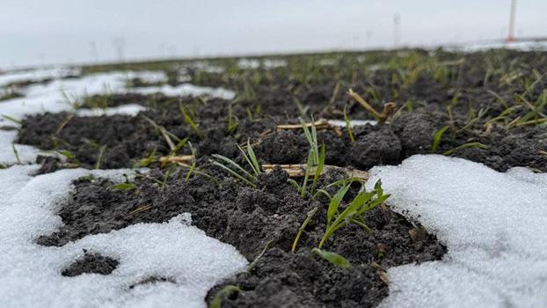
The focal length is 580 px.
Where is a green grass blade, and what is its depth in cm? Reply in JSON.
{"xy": [318, 169], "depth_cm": 66.2}
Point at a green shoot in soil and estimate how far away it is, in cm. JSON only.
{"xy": [351, 209], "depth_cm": 58.6}
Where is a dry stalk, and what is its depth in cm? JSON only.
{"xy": [325, 168], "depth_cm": 72.5}
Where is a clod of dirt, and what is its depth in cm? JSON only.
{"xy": [91, 265], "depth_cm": 59.6}
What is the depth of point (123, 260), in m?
0.598
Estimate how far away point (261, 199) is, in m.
0.659
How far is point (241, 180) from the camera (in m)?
0.730
